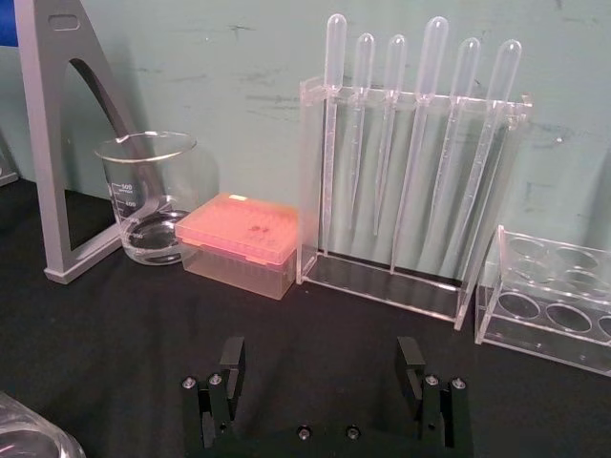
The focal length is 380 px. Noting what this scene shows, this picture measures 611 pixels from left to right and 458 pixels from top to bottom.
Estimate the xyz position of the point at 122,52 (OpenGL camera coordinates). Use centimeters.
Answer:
(-19.4, 19.0, -40.1)

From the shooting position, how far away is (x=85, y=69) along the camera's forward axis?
1.122 ft

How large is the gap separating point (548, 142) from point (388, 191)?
0.13m

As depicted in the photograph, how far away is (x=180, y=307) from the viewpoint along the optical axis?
0.34 metres

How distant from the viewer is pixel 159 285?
14.26 inches

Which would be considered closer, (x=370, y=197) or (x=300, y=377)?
(x=300, y=377)

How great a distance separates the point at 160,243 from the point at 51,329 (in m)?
0.12

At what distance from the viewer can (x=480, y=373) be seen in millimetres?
281

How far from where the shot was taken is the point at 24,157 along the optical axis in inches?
21.65

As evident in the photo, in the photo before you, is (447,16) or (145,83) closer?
(447,16)

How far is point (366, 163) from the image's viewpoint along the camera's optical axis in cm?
35.3

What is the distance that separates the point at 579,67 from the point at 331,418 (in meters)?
0.30

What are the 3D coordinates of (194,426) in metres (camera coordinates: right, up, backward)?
(-0.036, -0.065, -0.123)

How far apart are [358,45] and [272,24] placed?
8.2 centimetres

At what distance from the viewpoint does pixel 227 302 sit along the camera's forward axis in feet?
1.13

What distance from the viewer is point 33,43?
0.967 ft

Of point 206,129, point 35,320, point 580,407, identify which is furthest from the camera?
point 206,129

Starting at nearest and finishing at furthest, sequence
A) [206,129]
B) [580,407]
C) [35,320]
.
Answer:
1. [580,407]
2. [35,320]
3. [206,129]

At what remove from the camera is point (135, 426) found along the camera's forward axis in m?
0.24

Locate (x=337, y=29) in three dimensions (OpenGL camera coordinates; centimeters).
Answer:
(2.8, 16.5, -30.8)

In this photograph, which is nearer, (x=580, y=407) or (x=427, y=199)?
(x=580, y=407)

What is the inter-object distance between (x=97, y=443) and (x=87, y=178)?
1.280 ft

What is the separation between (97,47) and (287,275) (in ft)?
0.90
